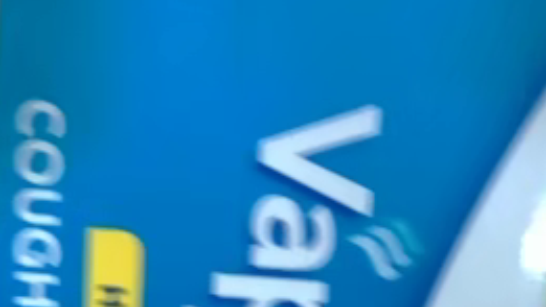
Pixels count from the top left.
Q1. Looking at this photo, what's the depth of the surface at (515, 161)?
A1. approx. 7.2 cm

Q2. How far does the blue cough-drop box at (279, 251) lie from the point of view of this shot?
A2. approx. 7.2 cm

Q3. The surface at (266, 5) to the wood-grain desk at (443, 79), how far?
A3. I don't see any wood-grain desk in this image.

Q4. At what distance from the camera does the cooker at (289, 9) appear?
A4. I can't tell, because I don't see any cooker.

